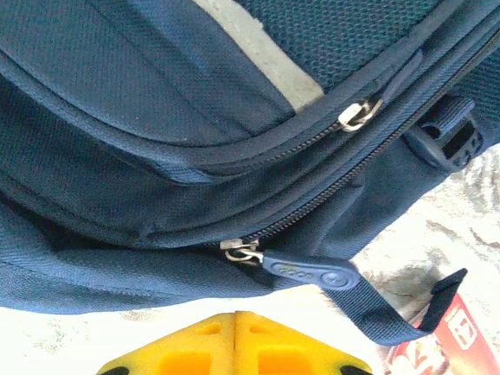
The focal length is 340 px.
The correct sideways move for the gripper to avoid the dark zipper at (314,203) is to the left.
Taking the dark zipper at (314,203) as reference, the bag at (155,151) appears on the left side in the photo.
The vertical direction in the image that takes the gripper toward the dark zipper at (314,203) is up.
